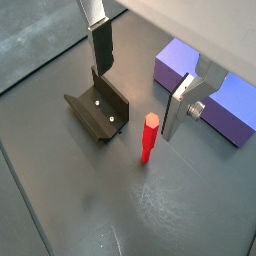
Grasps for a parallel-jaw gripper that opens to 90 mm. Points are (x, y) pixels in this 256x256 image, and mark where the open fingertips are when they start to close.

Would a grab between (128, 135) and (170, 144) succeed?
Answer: Yes

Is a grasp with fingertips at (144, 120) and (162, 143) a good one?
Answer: Yes

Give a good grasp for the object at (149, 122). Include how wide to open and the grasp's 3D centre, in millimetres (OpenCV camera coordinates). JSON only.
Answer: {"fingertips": [[136, 131], [163, 139]], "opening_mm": 45, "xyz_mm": [41, 9, 259]}

